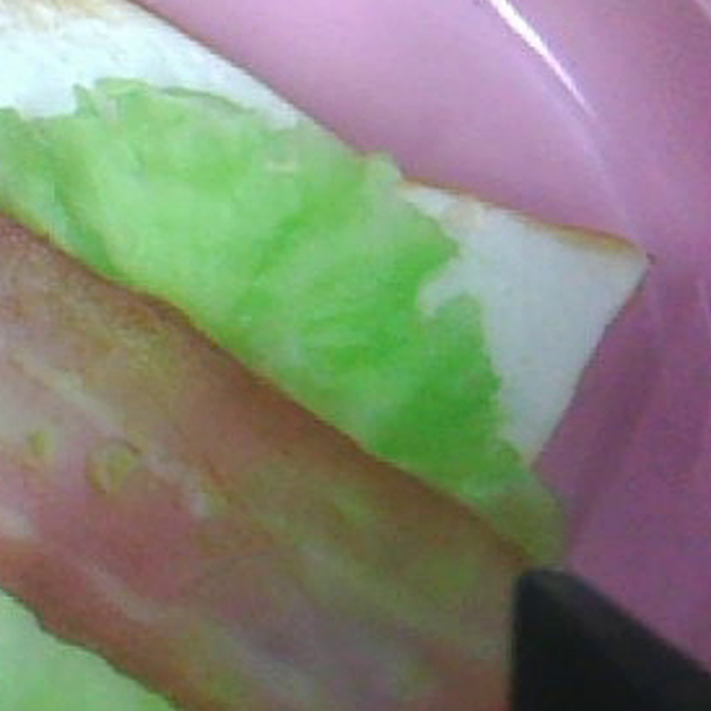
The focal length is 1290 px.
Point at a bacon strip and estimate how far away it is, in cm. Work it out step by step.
Location: (9, 400)
Opposite edges: (20, 599), (200, 335)
Apparent size = √((200 - 20)² + (599 - 335)²) = 320 px
True size ≈ 4.3 cm
Distance = focal length · true size / apparent size = 1290 · 4.3 / 320 = 17.3 cm
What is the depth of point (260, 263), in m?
0.178
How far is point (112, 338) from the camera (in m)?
0.176
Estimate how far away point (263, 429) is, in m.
0.173
